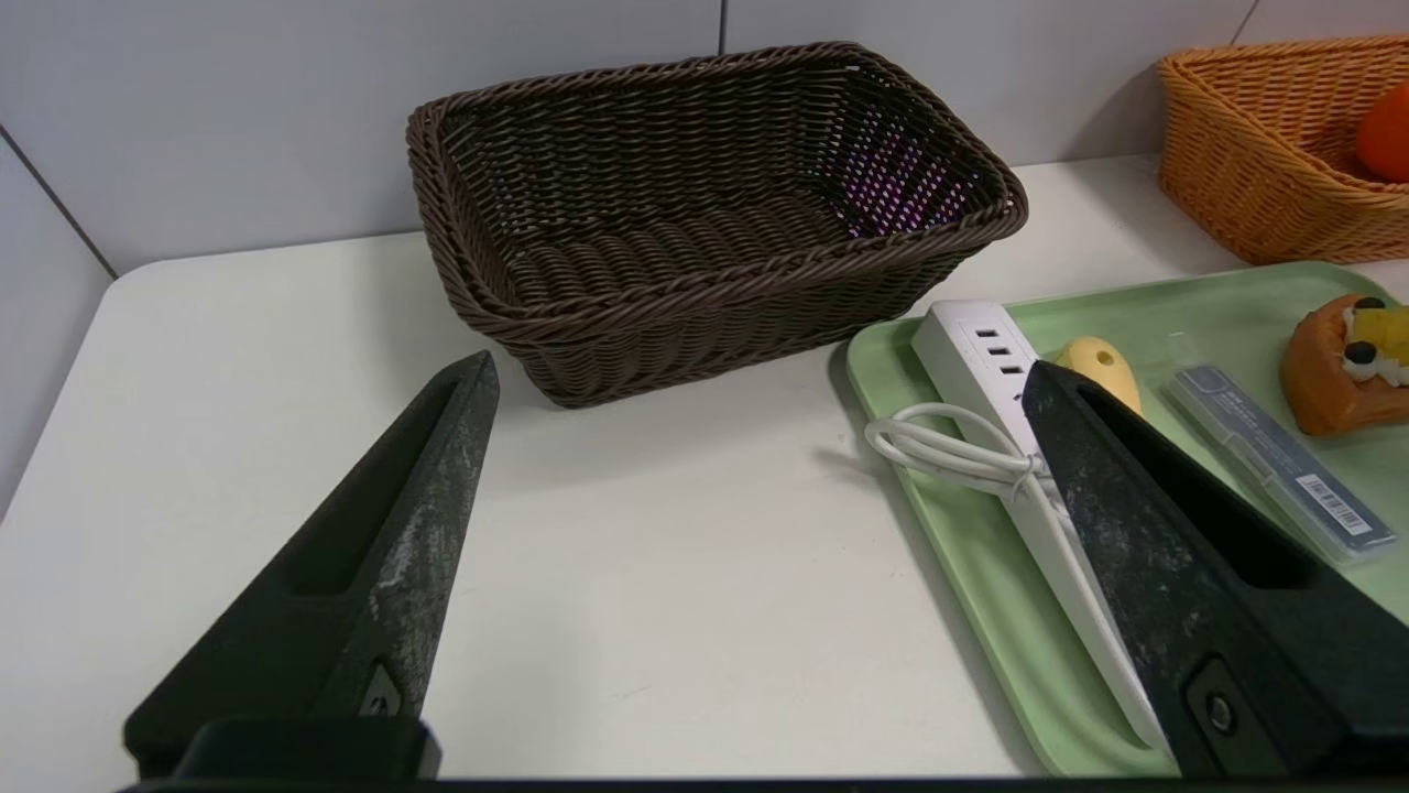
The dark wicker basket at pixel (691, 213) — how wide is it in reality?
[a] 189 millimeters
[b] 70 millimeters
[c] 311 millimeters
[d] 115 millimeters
a
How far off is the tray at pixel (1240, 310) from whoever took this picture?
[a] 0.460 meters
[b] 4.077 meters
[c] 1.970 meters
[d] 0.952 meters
a
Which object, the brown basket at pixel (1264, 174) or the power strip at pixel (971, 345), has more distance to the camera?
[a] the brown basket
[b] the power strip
a
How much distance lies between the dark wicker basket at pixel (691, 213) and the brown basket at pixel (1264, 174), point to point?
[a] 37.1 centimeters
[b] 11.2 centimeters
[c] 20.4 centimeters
a
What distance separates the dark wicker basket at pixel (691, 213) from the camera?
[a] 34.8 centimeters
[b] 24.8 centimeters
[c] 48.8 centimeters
c
